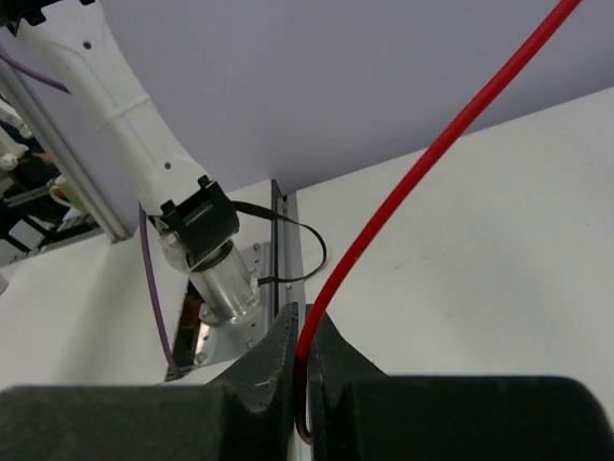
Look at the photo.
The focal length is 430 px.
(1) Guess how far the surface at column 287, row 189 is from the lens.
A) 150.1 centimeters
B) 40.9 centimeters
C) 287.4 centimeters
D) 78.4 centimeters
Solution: D
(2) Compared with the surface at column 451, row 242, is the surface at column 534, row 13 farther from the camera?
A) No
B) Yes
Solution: B
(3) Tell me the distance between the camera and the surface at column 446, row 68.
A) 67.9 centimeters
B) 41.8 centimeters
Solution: A
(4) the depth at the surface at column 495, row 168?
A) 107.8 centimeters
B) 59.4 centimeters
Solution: B
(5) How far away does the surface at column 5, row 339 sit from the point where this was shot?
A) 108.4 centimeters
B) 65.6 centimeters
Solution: B
